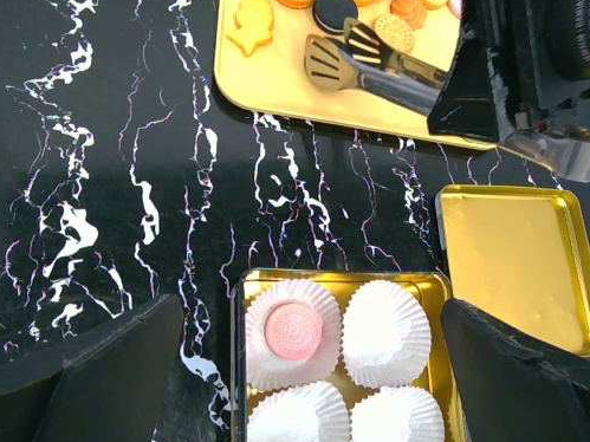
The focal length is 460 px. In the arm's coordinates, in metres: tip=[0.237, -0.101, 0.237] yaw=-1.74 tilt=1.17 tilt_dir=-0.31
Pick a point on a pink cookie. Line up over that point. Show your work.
Pink cookie: pixel (293, 324)
Spot straight below the gripper: (231, 350)
Error right in the picture ≈ 0.048 m
Error up in the picture ≈ 0.022 m
Picture right, in the arm's axes = (cos(yaw), sin(yaw)) = (cos(-1.74), sin(-1.74)) = (-0.168, -0.986)
Picture up, in the arm's axes = (-sin(yaw), cos(yaw)) = (0.986, -0.168)
Move = error right × picture right + error up × picture up = 0.048 × (-0.168, -0.986) + 0.022 × (0.986, -0.168) = (0.014, -0.051) m
Target = tip + move = (0.237, -0.101) + (0.014, -0.051) = (0.251, -0.152) m
Length of the move = √(0.014² + (-0.051)²) = 0.053 m
Already lined up (within 0.02 m)? 0.053 ≥ 0.02, so no
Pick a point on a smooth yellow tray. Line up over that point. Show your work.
Smooth yellow tray: pixel (266, 82)
Spot straight below the gripper: (231, 350)
Error right in the picture ≈ 0.019 m
Error up in the picture ≈ 0.244 m
Picture right, in the arm's axes = (cos(yaw), sin(yaw)) = (cos(-1.74), sin(-1.74)) = (-0.168, -0.986)
Picture up, in the arm's axes = (-sin(yaw), cos(yaw)) = (0.986, -0.168)
Move = error right × picture right + error up × picture up = 0.019 × (-0.168, -0.986) + 0.244 × (0.986, -0.168) = (0.237, -0.060) m
Target = tip + move = (0.237, -0.101) + (0.237, -0.060) = (0.474, -0.161) m
Length of the move = √(0.237² + (-0.060)²) = 0.244 m
Already lined up (within 0.02 m)? 0.244 ≥ 0.02, so no
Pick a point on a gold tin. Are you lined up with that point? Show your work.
Gold tin: pixel (429, 287)
Spot straight below the gripper: (231, 350)
Error right in the picture ≈ 0.160 m
Error up in the picture ≈ 0.056 m
Picture right, in the arm's axes = (cos(yaw), sin(yaw)) = (cos(-1.74), sin(-1.74)) = (-0.168, -0.986)
Picture up, in the arm's axes = (-sin(yaw), cos(yaw)) = (0.986, -0.168)
Move = error right × picture right + error up × picture up = 0.160 × (-0.168, -0.986) + 0.056 × (0.986, -0.168) = (0.028, -0.167) m
Target = tip + move = (0.237, -0.101) + (0.028, -0.167) = (0.265, -0.268) m
Length of the move = √(0.028² + (-0.167)²) = 0.169 m
Lined up (within 0.02 m)? 0.169 ≥ 0.02, so no
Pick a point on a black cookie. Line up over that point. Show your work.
Black cookie: pixel (332, 5)
Spot straight below the gripper: (231, 350)
Error right in the picture ≈ 0.080 m
Error up in the picture ≈ 0.336 m
Picture right, in the arm's axes = (cos(yaw), sin(yaw)) = (cos(-1.74), sin(-1.74)) = (-0.168, -0.986)
Picture up, in the arm's axes = (-sin(yaw), cos(yaw)) = (0.986, -0.168)
Move = error right × picture right + error up × picture up = 0.080 × (-0.168, -0.986) + 0.336 × (0.986, -0.168) = (0.318, -0.135) m
Target = tip + move = (0.237, -0.101) + (0.318, -0.135) = (0.555, -0.236) m
Length of the move = √(0.318² + (-0.135)²) = 0.345 m
Already lined up (within 0.02 m)? 0.345 ≥ 0.02, so no
